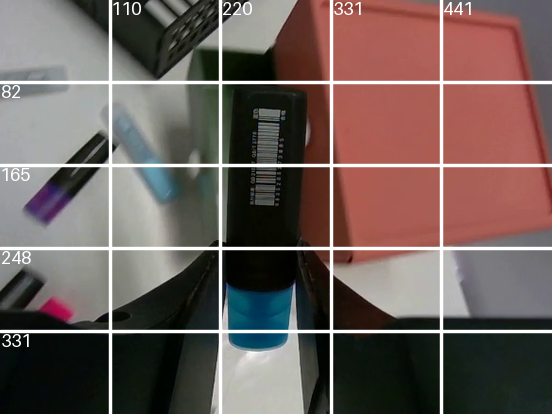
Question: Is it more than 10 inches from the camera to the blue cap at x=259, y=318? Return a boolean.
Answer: False

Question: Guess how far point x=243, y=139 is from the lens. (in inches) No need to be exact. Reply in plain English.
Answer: It's roughly 5 inches from the lens.

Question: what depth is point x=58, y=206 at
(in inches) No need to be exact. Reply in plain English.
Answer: 14 inches from the camera.

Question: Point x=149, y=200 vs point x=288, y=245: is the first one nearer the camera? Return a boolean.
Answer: False

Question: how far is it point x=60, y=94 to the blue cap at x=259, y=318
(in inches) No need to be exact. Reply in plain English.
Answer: About 14 inches apart.

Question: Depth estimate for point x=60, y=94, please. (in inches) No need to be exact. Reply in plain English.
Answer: I'd say 15 inches.

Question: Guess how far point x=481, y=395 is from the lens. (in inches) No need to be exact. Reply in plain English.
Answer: Roughly 1 inch from the viewpoint.

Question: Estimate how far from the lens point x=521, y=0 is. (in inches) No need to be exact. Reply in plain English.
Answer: The camera is 15 inches from point x=521, y=0.

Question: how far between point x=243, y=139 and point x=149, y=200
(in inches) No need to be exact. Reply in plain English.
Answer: They're about 12 inches apart.

